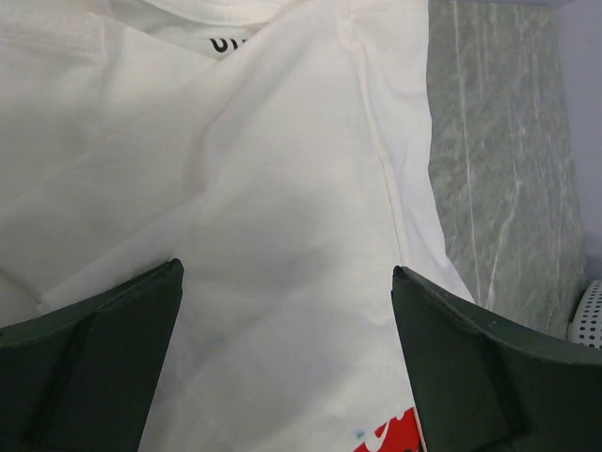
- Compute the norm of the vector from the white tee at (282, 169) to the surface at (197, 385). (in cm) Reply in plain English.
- The straight-line distance between the white tee at (282, 169) and the surface at (197, 385) is 10.7 cm.
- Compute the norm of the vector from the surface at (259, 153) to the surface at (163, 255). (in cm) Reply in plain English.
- The straight-line distance between the surface at (259, 153) and the surface at (163, 255) is 6.9 cm.
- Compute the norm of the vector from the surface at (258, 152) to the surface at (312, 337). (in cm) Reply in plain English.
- The straight-line distance between the surface at (258, 152) and the surface at (312, 337) is 10.1 cm.
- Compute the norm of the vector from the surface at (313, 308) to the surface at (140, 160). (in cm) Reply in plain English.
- The straight-line distance between the surface at (313, 308) and the surface at (140, 160) is 11.1 cm.
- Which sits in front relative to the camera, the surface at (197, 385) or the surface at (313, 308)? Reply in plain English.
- The surface at (197, 385) and the surface at (313, 308) differ in depth, and the closer of them is the surface at (197, 385).
